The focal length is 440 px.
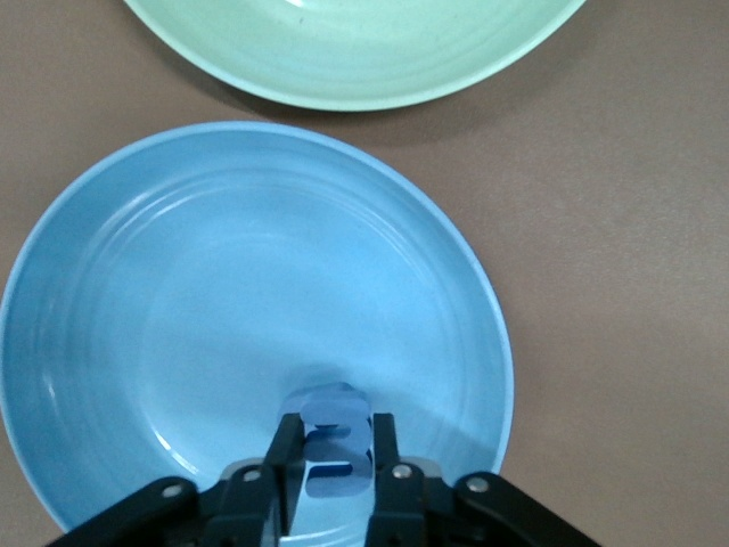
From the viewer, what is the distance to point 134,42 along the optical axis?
6.92 inches

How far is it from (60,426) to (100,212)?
0.089 m

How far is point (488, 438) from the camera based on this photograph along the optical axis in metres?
0.171

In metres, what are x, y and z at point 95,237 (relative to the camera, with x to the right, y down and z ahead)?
(-0.106, -0.015, 0.171)

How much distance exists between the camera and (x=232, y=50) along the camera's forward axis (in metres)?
0.156

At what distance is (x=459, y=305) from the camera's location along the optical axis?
0.564 feet

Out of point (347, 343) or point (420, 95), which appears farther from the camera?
point (347, 343)

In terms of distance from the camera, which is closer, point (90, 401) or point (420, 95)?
point (420, 95)

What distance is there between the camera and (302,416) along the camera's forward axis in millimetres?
138

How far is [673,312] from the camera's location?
18.1 cm

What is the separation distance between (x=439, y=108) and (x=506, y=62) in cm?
3.4

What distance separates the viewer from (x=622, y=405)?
7.40 inches

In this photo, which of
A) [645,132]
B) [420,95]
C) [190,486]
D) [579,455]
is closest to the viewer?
[190,486]

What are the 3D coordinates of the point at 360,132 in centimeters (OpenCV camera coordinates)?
(-0.3, -5.7, 17.6)

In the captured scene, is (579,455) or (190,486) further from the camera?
(579,455)

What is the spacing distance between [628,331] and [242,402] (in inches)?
6.54

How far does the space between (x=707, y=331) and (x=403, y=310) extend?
0.127 metres

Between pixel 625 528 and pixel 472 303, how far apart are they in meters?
0.130

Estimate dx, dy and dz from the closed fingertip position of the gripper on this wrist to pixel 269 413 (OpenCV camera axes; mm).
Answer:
(-31, -1, 25)

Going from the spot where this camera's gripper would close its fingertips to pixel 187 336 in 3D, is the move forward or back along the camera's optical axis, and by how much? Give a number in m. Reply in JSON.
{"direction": "forward", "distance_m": 0.023}

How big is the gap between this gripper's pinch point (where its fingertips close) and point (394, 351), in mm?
40

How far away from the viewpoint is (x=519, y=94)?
171 millimetres

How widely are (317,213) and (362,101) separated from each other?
46mm

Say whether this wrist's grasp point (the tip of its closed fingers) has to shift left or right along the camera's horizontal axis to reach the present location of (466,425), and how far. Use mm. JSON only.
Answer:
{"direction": "right", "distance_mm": 51}

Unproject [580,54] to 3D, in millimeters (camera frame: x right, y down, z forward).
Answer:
(83, -86, 169)

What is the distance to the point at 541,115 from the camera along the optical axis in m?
0.173

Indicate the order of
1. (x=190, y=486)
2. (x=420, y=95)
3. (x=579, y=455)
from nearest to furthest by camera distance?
(x=190, y=486)
(x=420, y=95)
(x=579, y=455)
